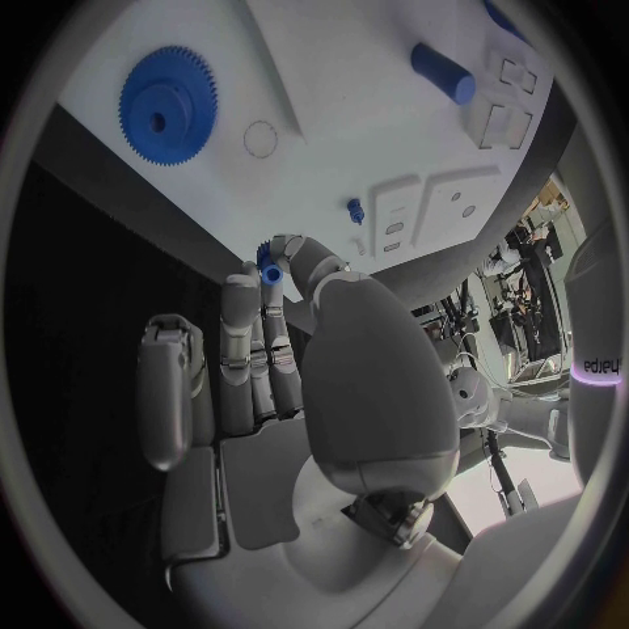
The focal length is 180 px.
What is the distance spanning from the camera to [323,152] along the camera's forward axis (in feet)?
0.360

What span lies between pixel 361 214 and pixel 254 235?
4.20 inches

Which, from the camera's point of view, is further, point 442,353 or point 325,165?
point 442,353

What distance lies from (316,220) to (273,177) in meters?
0.063

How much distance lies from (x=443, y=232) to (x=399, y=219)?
0.345 ft

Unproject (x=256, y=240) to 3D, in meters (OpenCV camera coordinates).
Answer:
(-0.058, -0.063, 0.176)

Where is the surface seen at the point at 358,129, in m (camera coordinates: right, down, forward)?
(0.032, -0.099, 0.091)

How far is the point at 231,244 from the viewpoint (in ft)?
0.557

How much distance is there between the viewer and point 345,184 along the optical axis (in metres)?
0.139

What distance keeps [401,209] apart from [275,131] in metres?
0.142

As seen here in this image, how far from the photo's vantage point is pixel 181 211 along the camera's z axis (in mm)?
122

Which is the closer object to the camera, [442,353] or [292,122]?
[292,122]

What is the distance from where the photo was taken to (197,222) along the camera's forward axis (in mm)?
133

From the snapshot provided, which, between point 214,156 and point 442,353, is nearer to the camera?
point 214,156

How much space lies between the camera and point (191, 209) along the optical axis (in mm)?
120

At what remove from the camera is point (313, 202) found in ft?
0.494

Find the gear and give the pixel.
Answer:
(168, 106)

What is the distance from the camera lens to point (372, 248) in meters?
0.231
